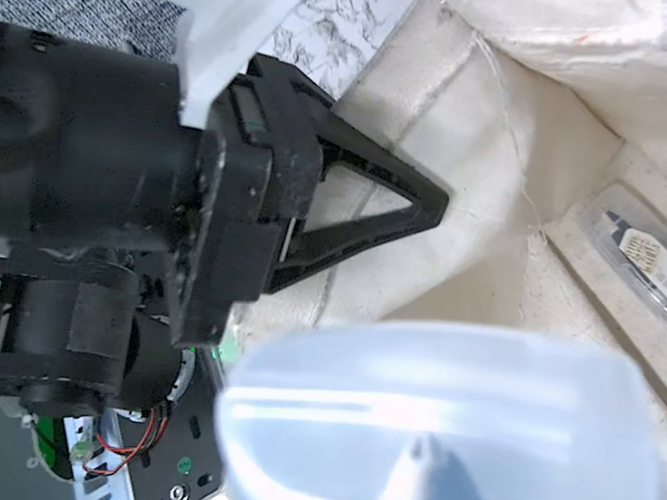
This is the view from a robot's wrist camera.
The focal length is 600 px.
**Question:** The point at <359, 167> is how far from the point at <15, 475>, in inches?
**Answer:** 16.8 inches

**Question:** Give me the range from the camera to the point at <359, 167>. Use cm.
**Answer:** 21.3 centimeters

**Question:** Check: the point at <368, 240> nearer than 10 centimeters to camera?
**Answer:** nope

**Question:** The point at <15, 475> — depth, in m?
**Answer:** 0.512 meters

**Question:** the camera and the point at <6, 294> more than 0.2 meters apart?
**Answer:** yep

